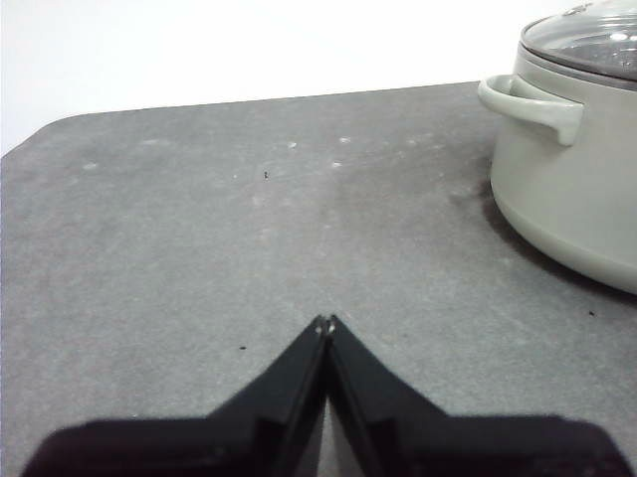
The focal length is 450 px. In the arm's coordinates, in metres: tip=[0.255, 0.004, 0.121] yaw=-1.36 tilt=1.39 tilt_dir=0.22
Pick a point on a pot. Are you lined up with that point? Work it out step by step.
Pot: pixel (572, 149)
Spot straight below the gripper: below the image
Gap right in the image ≈ 0.143 m
Gap up in the image ≈ 0.154 m
Image right, in the arm's axes = (cos(yaw), sin(yaw)) = (cos(-1.36), sin(-1.36)) = (0.209, -0.978)
Image up, in the arm's axes = (-sin(yaw), cos(yaw)) = (0.978, 0.209)
Move = gap right * image right + gap up * image up = 0.143 * (0.209, -0.978) + 0.154 * (0.978, 0.209) = (0.180, -0.108) m
Target = tip + move = (0.255, 0.004) + (0.180, -0.108) = (0.435, -0.104) m
Distance to move = sqrt(0.180^2 + (-0.108)^2) = 0.210 m
Lined up (within 0.02 m)? 0.210 >= 0.02, so no
